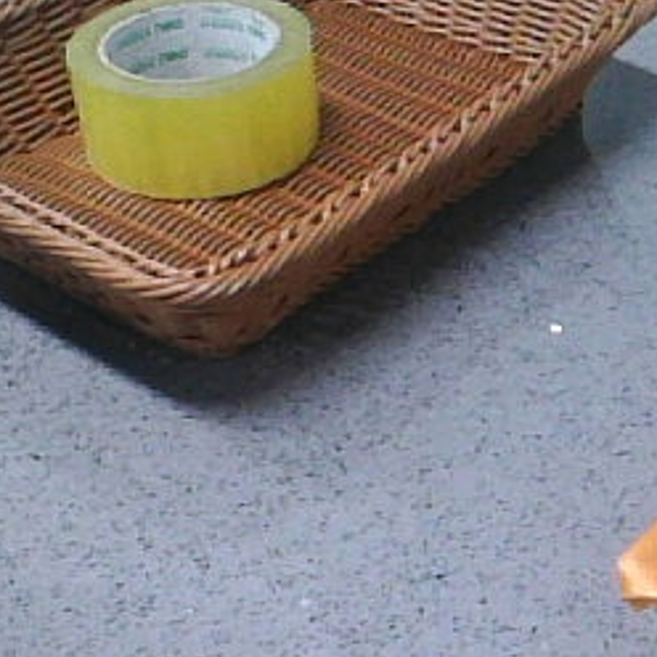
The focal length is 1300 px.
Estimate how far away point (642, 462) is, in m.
0.48
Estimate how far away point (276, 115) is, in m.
0.57
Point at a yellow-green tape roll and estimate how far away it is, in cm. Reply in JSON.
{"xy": [205, 133], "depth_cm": 56.1}
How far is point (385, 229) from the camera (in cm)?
54.8
